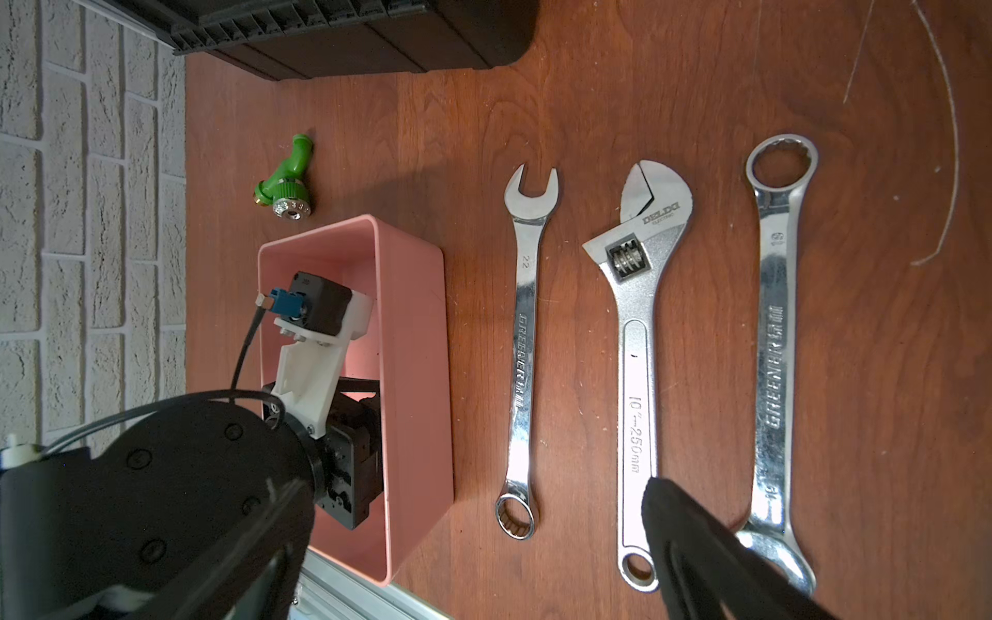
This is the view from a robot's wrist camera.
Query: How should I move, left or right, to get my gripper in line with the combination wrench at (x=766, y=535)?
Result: Right
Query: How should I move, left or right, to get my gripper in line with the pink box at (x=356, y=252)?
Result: Left
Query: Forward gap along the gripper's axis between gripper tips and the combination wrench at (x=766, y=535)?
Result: 52 mm
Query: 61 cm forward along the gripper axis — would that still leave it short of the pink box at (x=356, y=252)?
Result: No
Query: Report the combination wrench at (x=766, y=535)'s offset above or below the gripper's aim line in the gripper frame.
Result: 94 mm down
